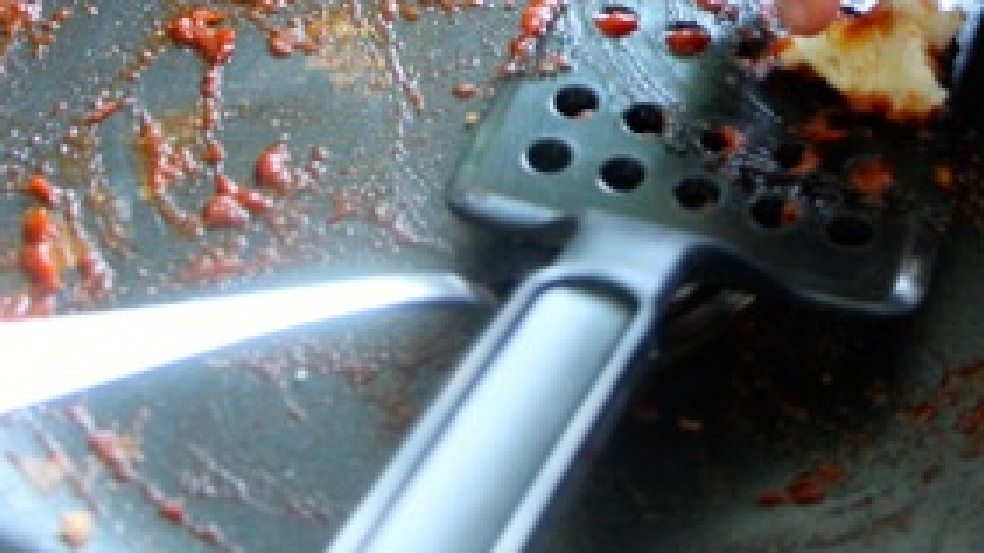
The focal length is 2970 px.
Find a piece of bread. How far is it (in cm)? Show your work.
Position in the image: (884, 57)
Opposite edges: (779, 61), (947, 50)
Span in pixels = sqrt((947 - 779)^2 + (61 - 50)^2) = 168 px
True span: about 3.3 cm
Distance = focal length * true span / span in pixels = 2970 * 3.3 / 168 = 58.3 cm
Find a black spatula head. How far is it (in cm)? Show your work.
Position in the image: (719, 113)
Opposite edges: (530, 36), (943, 197)
Span in pixels = sqrt((943 - 530)^2 + (197 - 36)^2) = 443 px
True span: about 8.6 cm
Distance = focal length * true span / span in pixels = 2970 * 8.6 / 443 = 57.7 cm
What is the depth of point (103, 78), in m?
0.606
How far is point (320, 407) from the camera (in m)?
0.553
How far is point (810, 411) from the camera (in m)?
0.554
